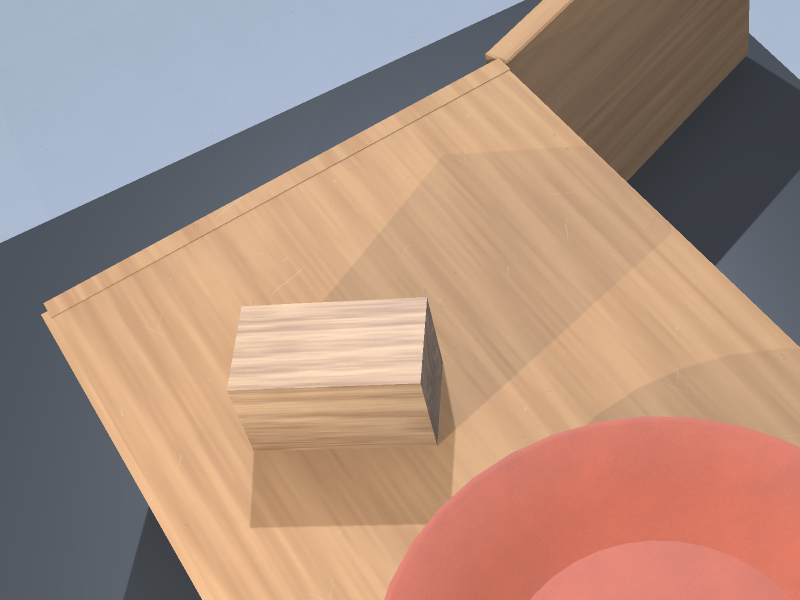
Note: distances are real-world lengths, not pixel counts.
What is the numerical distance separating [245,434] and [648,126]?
14.87 inches

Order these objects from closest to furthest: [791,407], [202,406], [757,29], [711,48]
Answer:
[791,407], [202,406], [711,48], [757,29]

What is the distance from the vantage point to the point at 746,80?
0.933 m

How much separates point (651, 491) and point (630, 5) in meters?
0.340

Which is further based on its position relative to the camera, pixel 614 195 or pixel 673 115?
pixel 673 115

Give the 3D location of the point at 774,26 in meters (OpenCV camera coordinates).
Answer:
(0.552, -0.403, 2.164)

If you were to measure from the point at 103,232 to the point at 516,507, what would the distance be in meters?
0.472

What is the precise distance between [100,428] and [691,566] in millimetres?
415

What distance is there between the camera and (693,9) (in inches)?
33.76

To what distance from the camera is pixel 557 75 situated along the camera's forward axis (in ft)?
2.536

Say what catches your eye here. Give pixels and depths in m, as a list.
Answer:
- block (337, 375): 0.570 m

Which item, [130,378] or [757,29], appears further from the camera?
[757,29]

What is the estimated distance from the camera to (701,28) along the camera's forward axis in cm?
87.6

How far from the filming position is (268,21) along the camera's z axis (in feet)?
7.762

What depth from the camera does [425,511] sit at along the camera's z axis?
0.576 metres

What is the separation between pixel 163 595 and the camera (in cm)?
76.9

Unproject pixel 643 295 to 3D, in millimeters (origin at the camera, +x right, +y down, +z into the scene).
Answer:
(104, -2, 625)

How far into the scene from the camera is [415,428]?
1.921 ft
